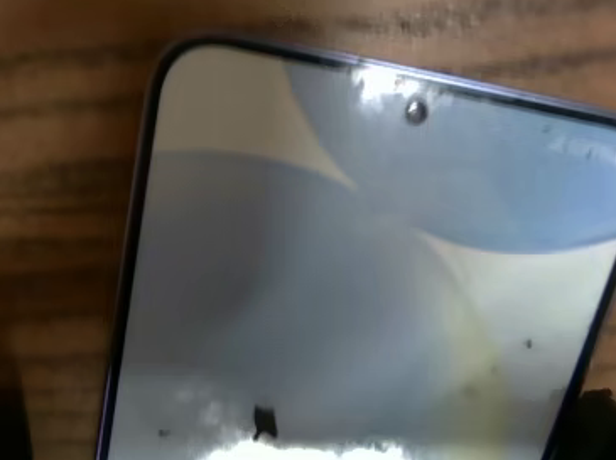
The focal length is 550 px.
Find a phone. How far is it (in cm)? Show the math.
Position in the image: (387, 209)
Edges: (120, 281), (591, 348)
Apparent size = √((591 − 120)² + (348 − 281)²) = 476 px
Real size ≈ 7.9 cm
Distance = focal length × real size / apparent size = 550 × 7.9 / 476 = 9.1 cm
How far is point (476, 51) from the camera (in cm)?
8.3
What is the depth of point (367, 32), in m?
0.08
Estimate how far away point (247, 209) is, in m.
0.08
